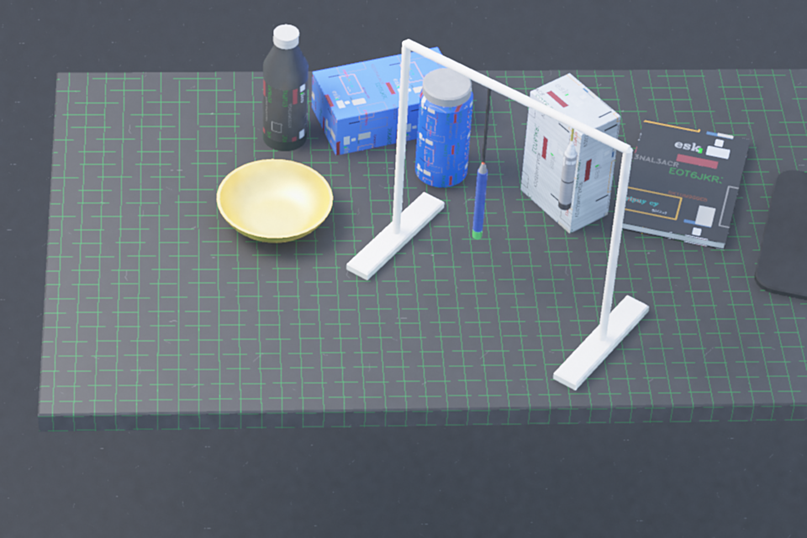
- Between the marker near <567, 177> and the bottle near <285, 92>, how far is it, in m? A rough figure will do.
= 0.5
- Is the bowl near <274, 200> or the spot at pixel <318, 8> the nearer one?
= bowl near <274, 200>
- Estimate the camera's range to the marker near <567, 177>. (Unit: m) A rough figure will do.
= 2.9
- How far does the bowl near <274, 200> sit from the spot at pixel <578, 273>, in m? A rough figure will do.
= 0.4
- Say how far the spot at pixel <631, 12> is from the book near <684, 183>. (Unit: m) A rough figure will do.
= 1.4
- closest to cam between the book near <684, 183> and the spot at pixel <692, 1>?
= book near <684, 183>
- Give the depth of the bottle near <285, 92> relative to the camera. (Unit: m) A rough figure will do.
= 3.2
- How far away from the viewer does the spot at pixel <578, 273> sit, in m? A rough figure will do.
= 3.1
